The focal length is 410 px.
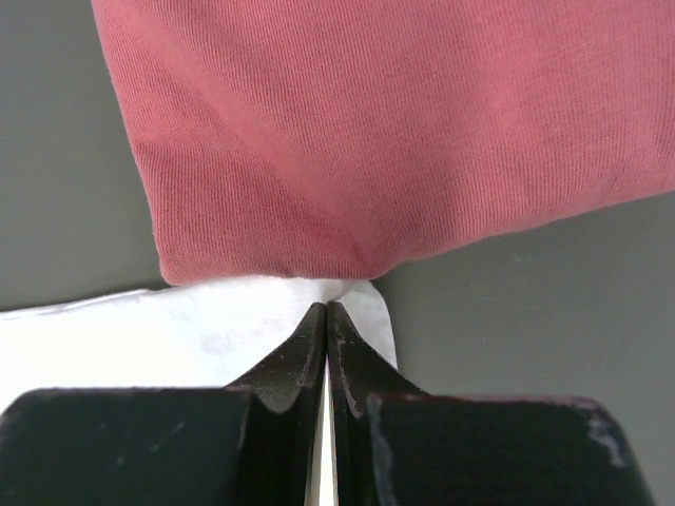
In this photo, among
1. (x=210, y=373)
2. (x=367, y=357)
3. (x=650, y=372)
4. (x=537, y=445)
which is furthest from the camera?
(x=210, y=373)

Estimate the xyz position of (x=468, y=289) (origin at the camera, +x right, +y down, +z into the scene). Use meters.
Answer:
(0.049, 0.012, 0.153)

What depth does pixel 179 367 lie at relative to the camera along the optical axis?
0.176m

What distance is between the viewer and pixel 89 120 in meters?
0.169

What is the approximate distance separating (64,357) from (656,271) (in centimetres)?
24.2

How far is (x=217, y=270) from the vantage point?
11.2cm

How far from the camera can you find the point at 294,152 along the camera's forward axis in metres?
0.108

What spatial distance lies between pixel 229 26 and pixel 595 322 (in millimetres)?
152

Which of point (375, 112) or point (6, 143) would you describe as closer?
point (375, 112)

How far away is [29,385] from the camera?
19.1 centimetres

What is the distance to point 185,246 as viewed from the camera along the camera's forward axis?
0.108 metres

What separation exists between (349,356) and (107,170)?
13.8 centimetres

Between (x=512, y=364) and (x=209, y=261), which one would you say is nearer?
(x=209, y=261)

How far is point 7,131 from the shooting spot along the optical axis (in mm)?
176

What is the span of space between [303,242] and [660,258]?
0.124m

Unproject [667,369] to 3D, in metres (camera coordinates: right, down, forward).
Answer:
(0.117, 0.040, 0.145)

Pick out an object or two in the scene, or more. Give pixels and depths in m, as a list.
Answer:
- folded pink-red t-shirt (401, 127): 0.105 m
- white cloth (211, 327): 0.171 m

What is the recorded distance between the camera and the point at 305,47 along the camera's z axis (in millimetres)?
104
